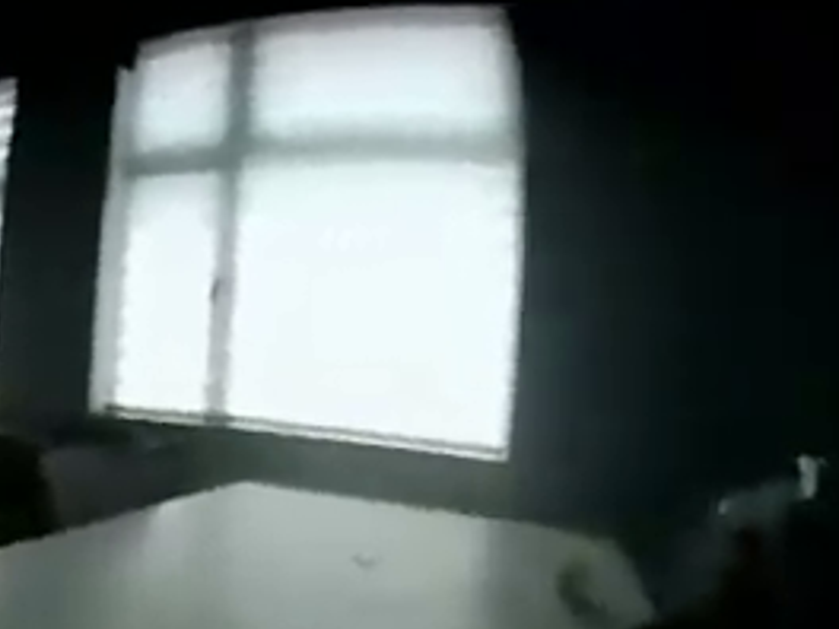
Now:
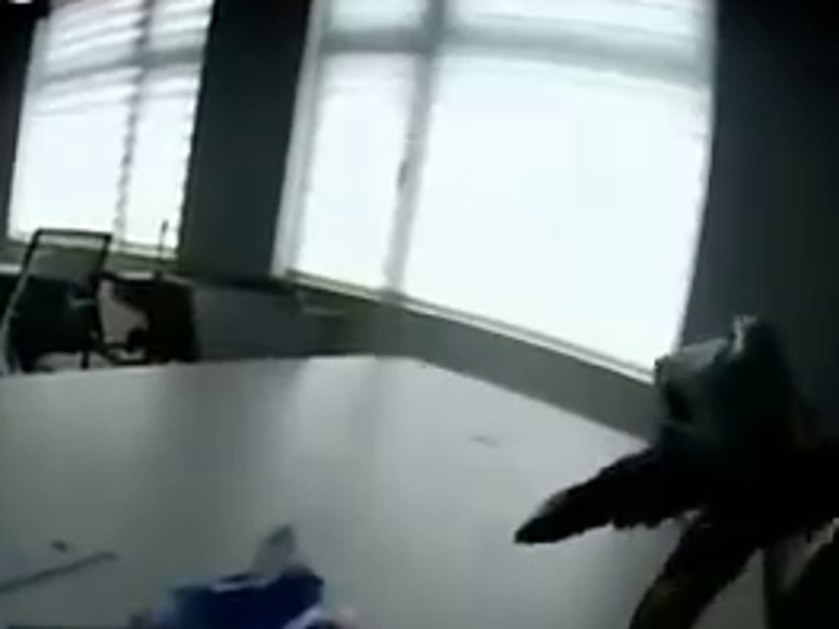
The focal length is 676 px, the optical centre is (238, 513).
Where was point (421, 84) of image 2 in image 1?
[227, 198]
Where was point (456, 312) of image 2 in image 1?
[281, 425]
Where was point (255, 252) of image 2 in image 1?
[71, 390]
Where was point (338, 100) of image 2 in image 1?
[145, 223]
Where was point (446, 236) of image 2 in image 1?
[265, 351]
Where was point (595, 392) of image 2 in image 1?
[443, 482]
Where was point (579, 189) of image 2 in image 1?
[397, 285]
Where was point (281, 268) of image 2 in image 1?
[99, 404]
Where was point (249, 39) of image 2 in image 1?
[51, 169]
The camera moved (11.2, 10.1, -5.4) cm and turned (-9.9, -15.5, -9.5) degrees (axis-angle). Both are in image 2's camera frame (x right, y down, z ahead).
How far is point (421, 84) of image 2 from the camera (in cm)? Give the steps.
In image 1: (227, 198)
Lens distortion: too large to triangulate
Estimated depth ≈ 227.5 cm
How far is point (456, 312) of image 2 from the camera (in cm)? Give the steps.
In image 1: (281, 425)
Lens distortion: too large to triangulate
Estimated depth ≈ 243.2 cm
